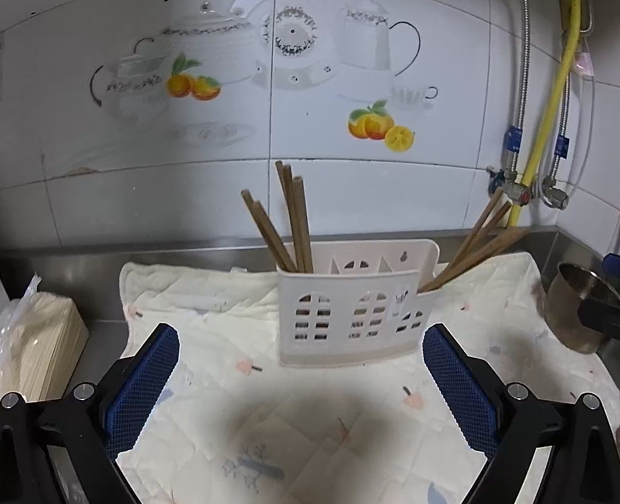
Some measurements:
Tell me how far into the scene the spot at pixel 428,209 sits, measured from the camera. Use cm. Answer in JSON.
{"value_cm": 45.1}
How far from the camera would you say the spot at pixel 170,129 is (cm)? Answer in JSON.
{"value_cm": 31.8}
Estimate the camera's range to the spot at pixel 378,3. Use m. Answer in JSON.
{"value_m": 0.284}
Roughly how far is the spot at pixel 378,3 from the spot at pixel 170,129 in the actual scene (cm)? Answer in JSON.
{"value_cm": 31.0}
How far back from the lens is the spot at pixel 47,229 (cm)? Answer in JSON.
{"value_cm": 33.1}
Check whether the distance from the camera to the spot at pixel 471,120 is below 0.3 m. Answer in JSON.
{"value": false}
